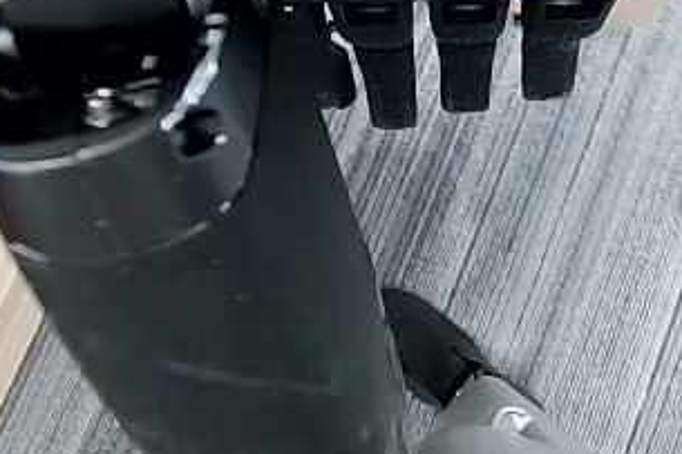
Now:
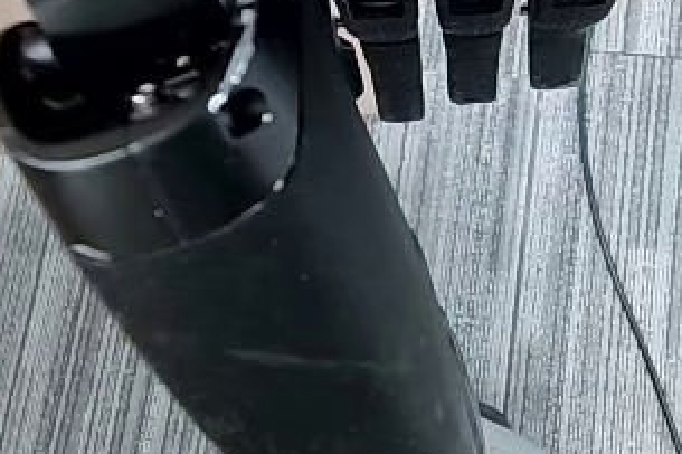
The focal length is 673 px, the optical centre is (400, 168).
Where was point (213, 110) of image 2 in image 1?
moved
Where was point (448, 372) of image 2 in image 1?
on the gripper
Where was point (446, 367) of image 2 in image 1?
on the gripper
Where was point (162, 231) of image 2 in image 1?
on the gripper
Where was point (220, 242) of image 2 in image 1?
on the gripper
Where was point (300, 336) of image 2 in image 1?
on the gripper
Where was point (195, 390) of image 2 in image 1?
on the gripper
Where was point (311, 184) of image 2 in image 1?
on the gripper
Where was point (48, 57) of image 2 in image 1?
on the gripper
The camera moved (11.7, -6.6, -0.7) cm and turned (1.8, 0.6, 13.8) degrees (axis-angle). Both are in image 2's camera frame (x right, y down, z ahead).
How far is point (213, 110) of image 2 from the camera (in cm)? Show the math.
In image 1: it moved, so can't triangulate
Depth: about 6.0 cm
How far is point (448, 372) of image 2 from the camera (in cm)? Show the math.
In image 1: it moves with the camera, so can't triangulate
Depth: about 10.8 cm
